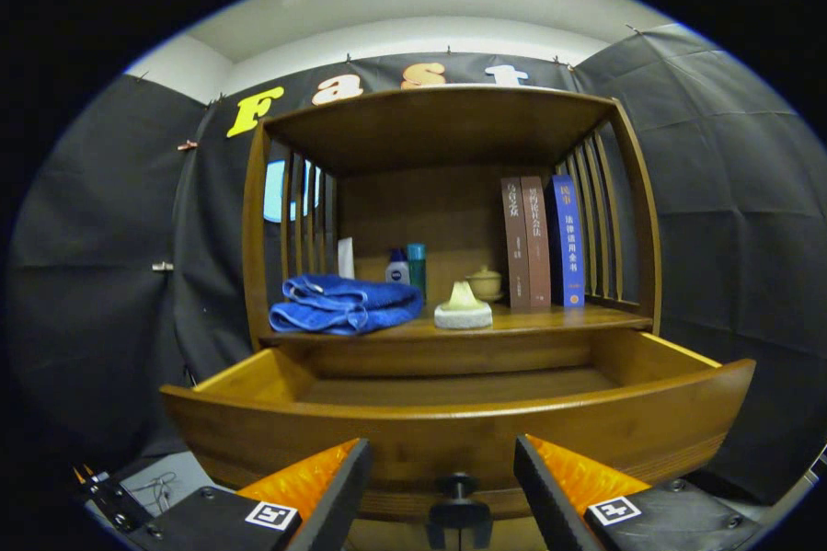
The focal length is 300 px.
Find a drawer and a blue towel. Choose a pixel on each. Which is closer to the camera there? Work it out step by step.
Drawer: pixel (478, 386), depth ~ 41.6 cm
Blue towel: pixel (336, 305), depth ~ 37.1 cm
Comparison: 37.1 < 41.6
Closer: blue towel
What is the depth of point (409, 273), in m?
0.606
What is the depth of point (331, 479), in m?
0.098
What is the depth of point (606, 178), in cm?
38.7
